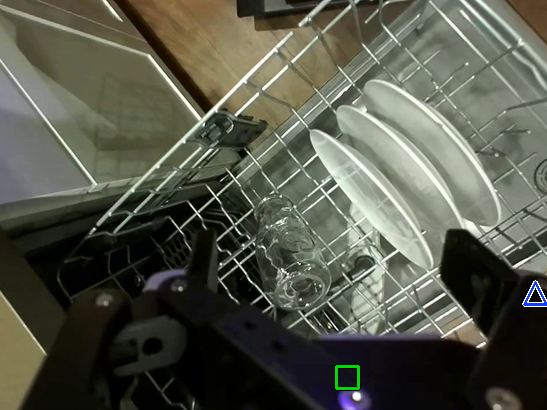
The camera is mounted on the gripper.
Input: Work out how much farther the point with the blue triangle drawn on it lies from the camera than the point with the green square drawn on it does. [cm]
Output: 4.1 centimeters
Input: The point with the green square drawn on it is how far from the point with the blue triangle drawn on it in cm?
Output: 7.1 centimeters
